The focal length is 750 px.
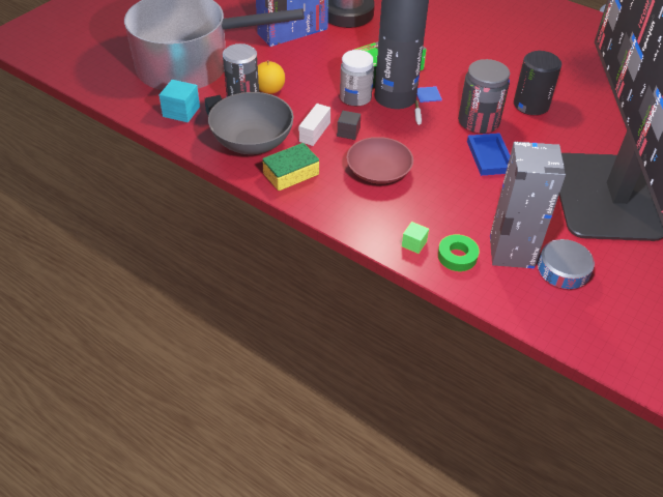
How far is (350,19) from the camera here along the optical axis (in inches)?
67.36

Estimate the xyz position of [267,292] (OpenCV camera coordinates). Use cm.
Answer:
(-18.6, 12.9, 218.9)

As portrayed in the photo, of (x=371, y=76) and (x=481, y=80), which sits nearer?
(x=481, y=80)

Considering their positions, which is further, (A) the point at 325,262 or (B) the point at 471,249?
(A) the point at 325,262

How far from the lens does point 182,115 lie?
4.824 feet

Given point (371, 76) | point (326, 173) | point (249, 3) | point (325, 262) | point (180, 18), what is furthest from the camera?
point (325, 262)

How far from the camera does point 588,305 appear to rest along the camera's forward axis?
1.188m

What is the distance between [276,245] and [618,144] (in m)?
1.141

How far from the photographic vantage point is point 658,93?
1139 millimetres

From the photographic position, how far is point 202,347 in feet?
6.735

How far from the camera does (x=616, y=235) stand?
4.204 ft

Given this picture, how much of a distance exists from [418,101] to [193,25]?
0.532 meters

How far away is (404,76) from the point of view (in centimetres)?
146.8

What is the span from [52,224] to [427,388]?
4.188ft

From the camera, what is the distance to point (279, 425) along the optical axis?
1.897m

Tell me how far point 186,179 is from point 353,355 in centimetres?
88.9

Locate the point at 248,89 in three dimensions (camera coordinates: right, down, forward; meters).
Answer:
(-0.163, -0.311, 1.465)
